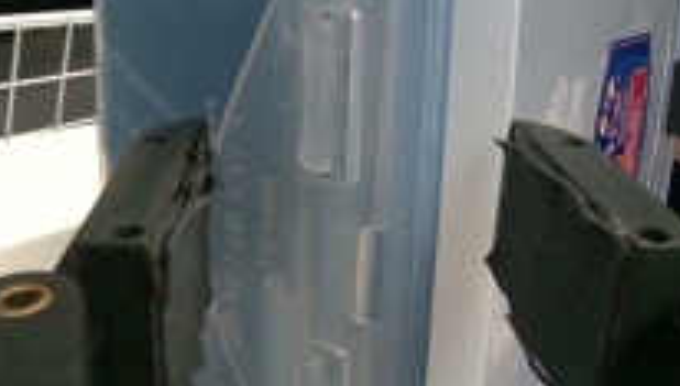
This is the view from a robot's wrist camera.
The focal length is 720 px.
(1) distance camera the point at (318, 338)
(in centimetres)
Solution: Approximately 11.2 centimetres
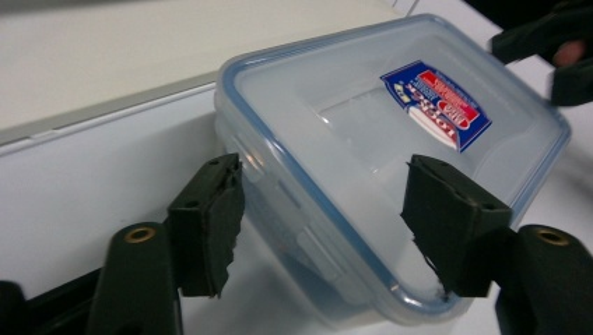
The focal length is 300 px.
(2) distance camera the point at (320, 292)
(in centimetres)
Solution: Approximately 15.2 centimetres
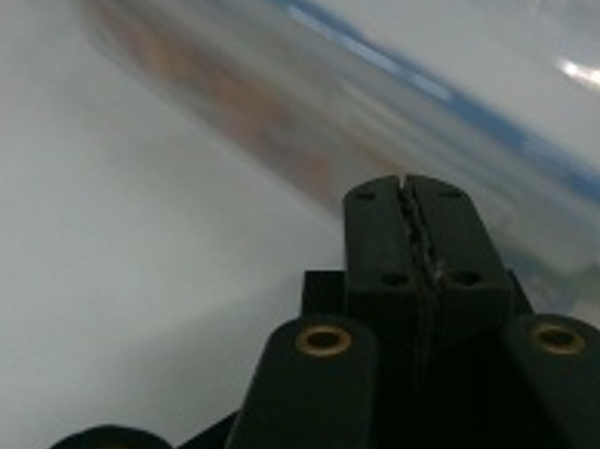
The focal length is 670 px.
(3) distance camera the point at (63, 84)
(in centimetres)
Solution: Approximately 20.6 centimetres
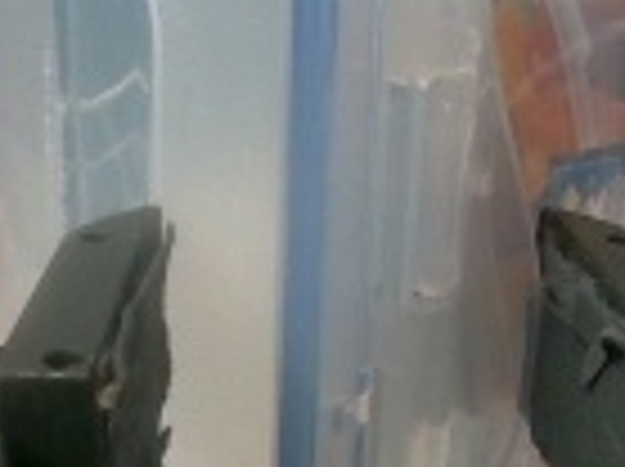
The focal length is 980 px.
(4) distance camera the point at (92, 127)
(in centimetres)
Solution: Approximately 12.6 centimetres
